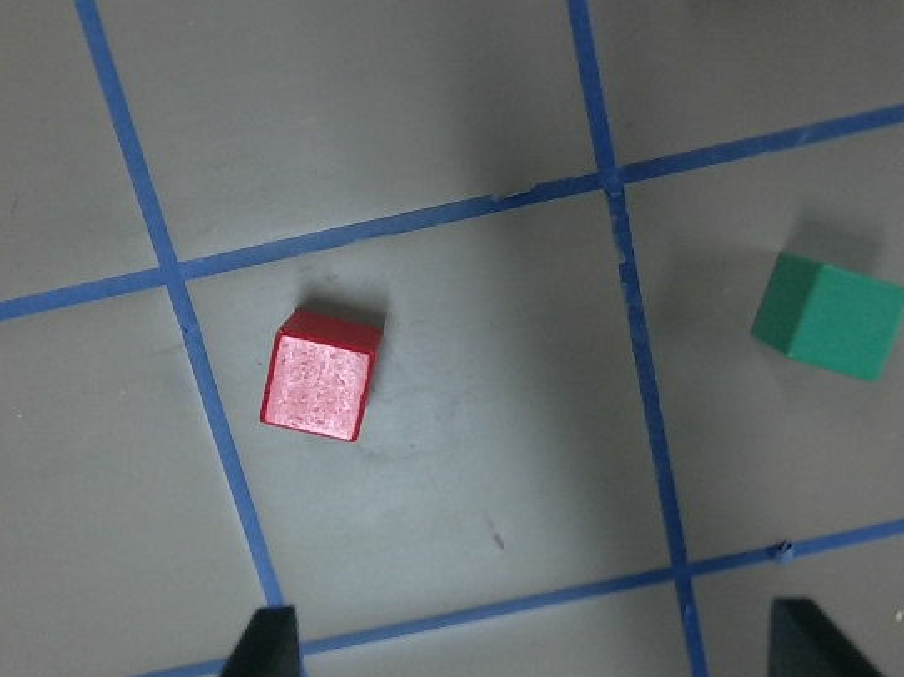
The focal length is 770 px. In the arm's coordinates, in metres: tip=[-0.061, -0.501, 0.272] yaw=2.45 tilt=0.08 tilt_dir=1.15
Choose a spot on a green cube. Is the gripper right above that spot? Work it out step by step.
Green cube: at (833, 317)
Spot straight below the gripper: (483, 351)
Offset right in the picture ≈ 0.170 m
Offset up in the picture ≈ 0.022 m
Picture right, in the arm's axes = (cos(yaw), sin(yaw)) = (cos(2.45), sin(2.45)) = (-0.770, 0.638)
Picture up, in the arm's axes = (-sin(yaw), cos(yaw)) = (-0.638, -0.770)
Move = offset right * picture right + offset up * picture up = 0.170 * (-0.770, 0.638) + 0.022 * (-0.638, -0.770) = (-0.145, 0.092) m
New position = tip + move = (-0.061, -0.501) + (-0.145, 0.092) = (-0.206, -0.409) m
Distance to move = sqrt((-0.145)^2 + 0.092^2) = 0.172 m
Lined up (within 0.02 m)? 0.172 >= 0.02, so no
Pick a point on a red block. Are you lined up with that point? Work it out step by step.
Red block: at (321, 367)
Spot straight below the gripper: (483, 351)
Offset right in the picture ≈ -0.081 m
Offset up in the picture ≈ 0.004 m
Picture right, in the arm's axes = (cos(yaw), sin(yaw)) = (cos(2.45), sin(2.45)) = (-0.770, 0.638)
Picture up, in the arm's axes = (-sin(yaw), cos(yaw)) = (-0.638, -0.770)
Move = offset right * picture right + offset up * picture up = -0.081 * (-0.770, 0.638) + 0.004 * (-0.638, -0.770) = (0.060, -0.055) m
New position = tip + move = (-0.061, -0.501) + (0.060, -0.055) = (-0.001, -0.556) m
Distance to move = sqrt(0.060^2 + (-0.055)^2) = 0.081 m
Lined up (within 0.02 m)? 0.081 >= 0.02, so no
